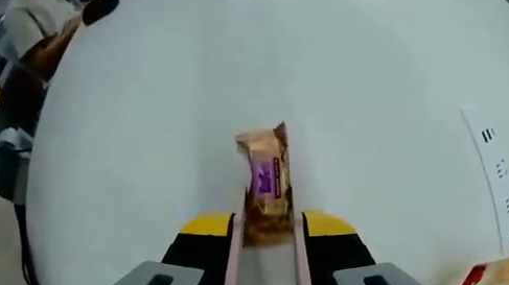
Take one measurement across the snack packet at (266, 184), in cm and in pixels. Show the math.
Real span: about 2.6 cm
Edge pixels: (249, 186), (289, 183)
Span in the image = sqrt((289 - 249)^2 + (186 - 183)^2) = 40 px
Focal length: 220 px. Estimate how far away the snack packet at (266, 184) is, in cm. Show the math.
Distance = focal length * real span / span in the image = 220 * 2.6 / 40 = 14.3 cm
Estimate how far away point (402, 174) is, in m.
0.147
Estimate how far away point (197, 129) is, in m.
0.183
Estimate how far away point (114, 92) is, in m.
0.216
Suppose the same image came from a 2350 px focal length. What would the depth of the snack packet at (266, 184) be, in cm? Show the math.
Distance = focal length * real span / span in the image = 2350 * 2.6 / 40 = 152.8 cm
